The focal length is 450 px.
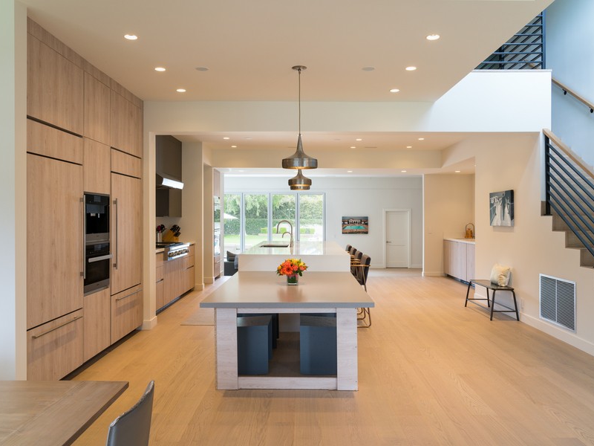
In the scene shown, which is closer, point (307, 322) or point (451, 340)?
point (307, 322)

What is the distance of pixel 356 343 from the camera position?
11.6 ft

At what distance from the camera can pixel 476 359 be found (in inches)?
171

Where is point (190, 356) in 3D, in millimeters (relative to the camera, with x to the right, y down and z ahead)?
(-1062, 1329, 4499)

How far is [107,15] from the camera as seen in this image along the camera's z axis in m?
3.12

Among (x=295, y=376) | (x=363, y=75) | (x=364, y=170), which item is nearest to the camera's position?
(x=295, y=376)

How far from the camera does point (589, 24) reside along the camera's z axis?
5849mm

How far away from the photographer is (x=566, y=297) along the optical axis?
489cm

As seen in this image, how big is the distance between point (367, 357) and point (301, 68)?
2842 mm

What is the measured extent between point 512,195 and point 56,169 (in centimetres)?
541

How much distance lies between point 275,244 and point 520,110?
390 cm

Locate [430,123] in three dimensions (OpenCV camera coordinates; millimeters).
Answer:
(1598, -1188, 5383)

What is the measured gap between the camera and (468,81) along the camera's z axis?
531cm

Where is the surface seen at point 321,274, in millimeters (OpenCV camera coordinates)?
(273, 566, 4935)

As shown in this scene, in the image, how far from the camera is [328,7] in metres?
3.00

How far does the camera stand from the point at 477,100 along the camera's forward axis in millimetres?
5334

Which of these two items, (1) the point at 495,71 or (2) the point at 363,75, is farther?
(1) the point at 495,71

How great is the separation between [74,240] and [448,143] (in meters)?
6.81

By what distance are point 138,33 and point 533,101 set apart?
4.42m

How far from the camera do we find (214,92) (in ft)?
16.5

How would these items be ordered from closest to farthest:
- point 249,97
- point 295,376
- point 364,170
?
point 295,376
point 249,97
point 364,170

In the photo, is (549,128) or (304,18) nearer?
(304,18)

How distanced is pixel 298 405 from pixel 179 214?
18.5ft
